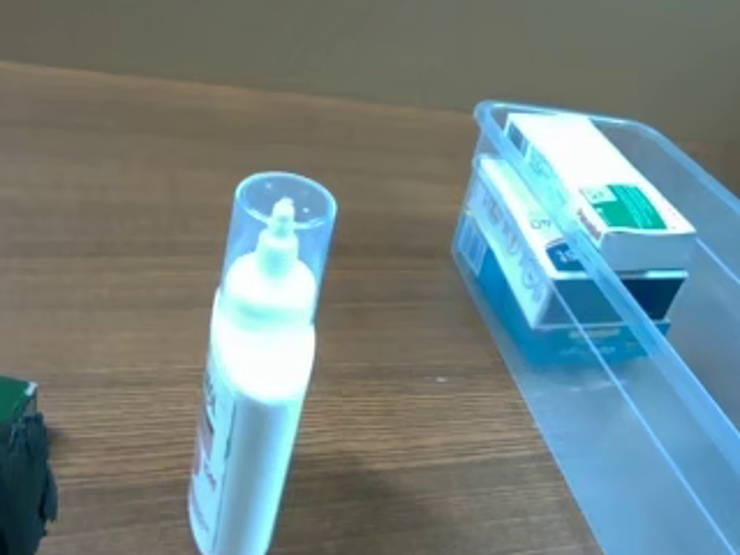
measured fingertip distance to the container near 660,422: 8 inches
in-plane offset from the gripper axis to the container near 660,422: Right by 4 inches; down by 5 inches
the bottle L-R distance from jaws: Left by 2 inches
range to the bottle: 8 inches
